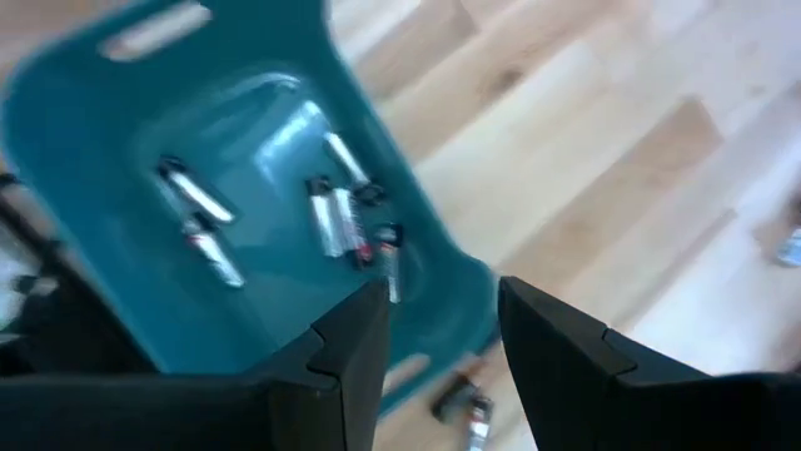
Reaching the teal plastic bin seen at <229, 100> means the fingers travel 11.6 cm to the left, 4.5 cm up and 15.9 cm forward.
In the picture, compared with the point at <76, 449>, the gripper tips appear higher.
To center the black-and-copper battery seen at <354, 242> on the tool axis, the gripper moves 4.2 cm to the left and 3.8 cm down.
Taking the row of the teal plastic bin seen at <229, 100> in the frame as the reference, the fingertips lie below it.
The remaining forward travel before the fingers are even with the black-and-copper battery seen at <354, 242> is 13.9 cm.
